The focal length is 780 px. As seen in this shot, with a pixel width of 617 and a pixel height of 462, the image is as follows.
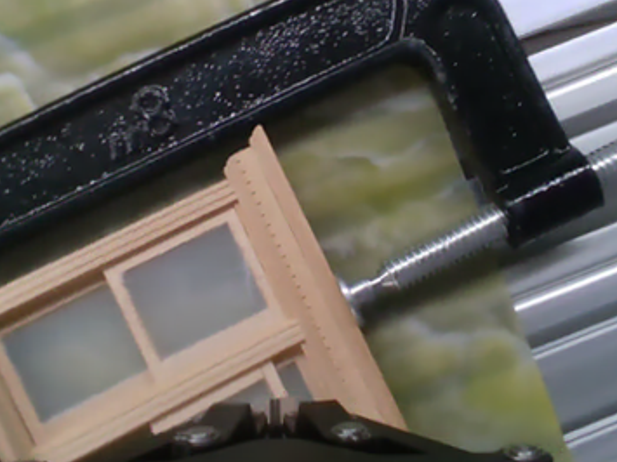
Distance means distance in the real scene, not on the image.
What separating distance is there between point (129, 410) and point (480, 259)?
15.5cm

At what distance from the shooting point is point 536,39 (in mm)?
330

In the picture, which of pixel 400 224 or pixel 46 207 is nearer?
pixel 46 207

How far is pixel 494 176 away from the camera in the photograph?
306 mm

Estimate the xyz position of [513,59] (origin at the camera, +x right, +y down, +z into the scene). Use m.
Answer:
(0.082, -0.068, 0.313)

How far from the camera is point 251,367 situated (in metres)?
0.314

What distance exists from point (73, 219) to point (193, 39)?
8.8 cm

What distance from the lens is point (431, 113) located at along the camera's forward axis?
329 mm

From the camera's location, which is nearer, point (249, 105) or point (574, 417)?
point (249, 105)

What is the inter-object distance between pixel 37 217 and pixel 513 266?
0.196 meters

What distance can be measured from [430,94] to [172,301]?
5.37 inches

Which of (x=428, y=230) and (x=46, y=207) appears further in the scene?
(x=428, y=230)

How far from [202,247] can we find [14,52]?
11.3cm

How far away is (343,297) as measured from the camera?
30.4cm

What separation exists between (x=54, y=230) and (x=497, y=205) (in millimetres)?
178

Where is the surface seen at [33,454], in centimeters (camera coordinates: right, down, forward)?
(-10.5, 8.5, 30.4)

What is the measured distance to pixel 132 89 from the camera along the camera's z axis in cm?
31.1

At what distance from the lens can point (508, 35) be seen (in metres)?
0.314

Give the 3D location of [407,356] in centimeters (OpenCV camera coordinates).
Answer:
(4.1, 5.3, 33.3)

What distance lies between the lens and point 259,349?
12.33 inches

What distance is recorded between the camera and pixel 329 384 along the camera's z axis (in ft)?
1.031
